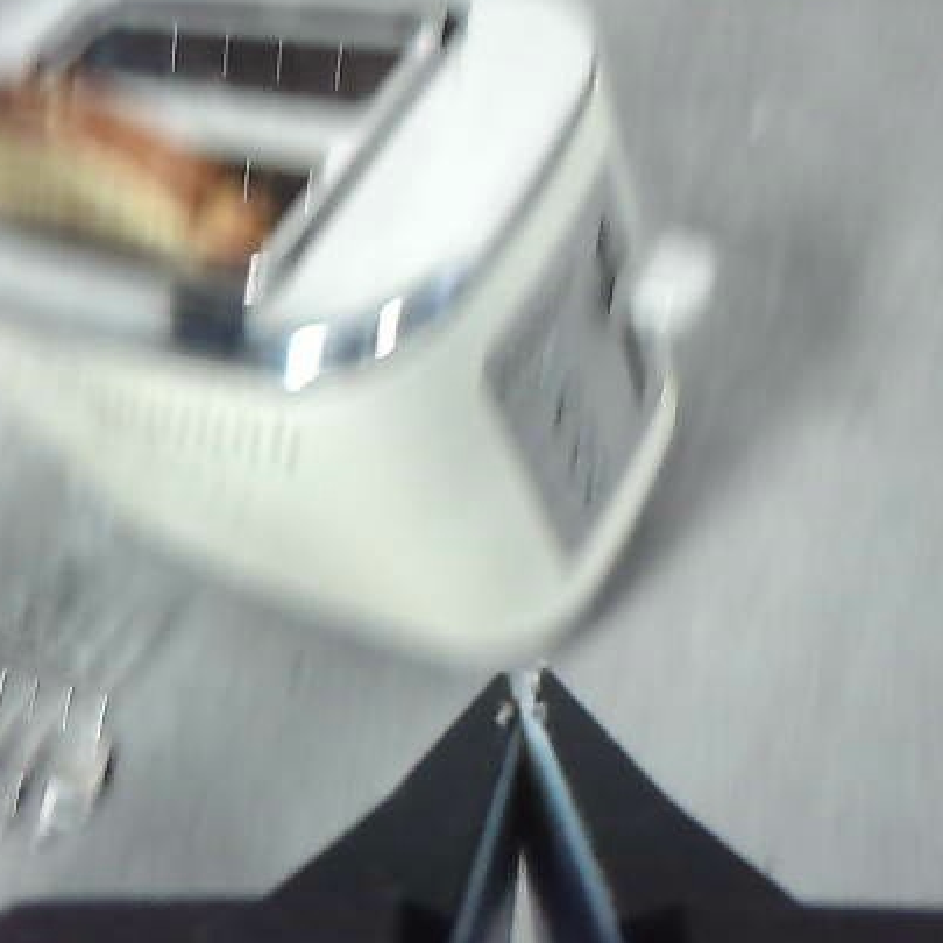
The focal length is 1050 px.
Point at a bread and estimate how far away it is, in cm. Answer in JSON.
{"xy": [43, 150], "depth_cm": 30.1}
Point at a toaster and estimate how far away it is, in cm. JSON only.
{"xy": [394, 420], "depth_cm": 27.1}
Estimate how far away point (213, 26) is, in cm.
33.7
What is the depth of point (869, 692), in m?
0.35
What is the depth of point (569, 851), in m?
0.09
